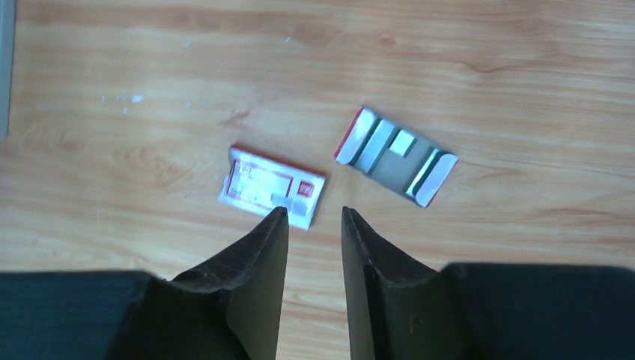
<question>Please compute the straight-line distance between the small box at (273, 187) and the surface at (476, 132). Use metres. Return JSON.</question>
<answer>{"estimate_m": 0.136}</answer>
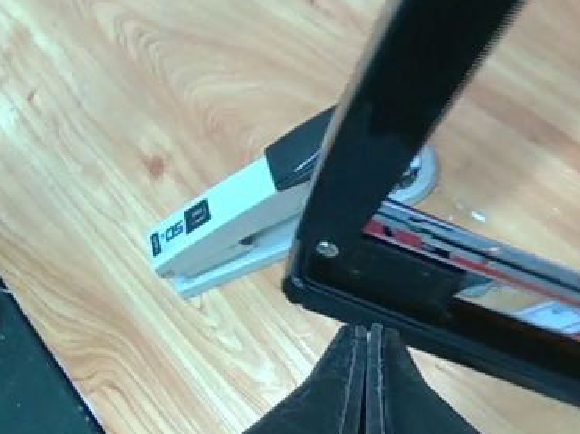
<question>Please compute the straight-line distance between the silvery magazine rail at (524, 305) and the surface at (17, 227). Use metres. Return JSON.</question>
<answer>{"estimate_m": 0.347}</answer>
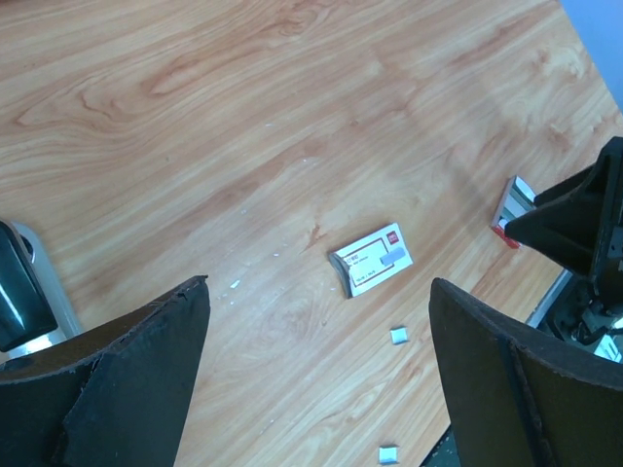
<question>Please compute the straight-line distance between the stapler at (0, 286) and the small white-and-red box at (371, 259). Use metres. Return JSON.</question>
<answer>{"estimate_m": 0.241}</answer>
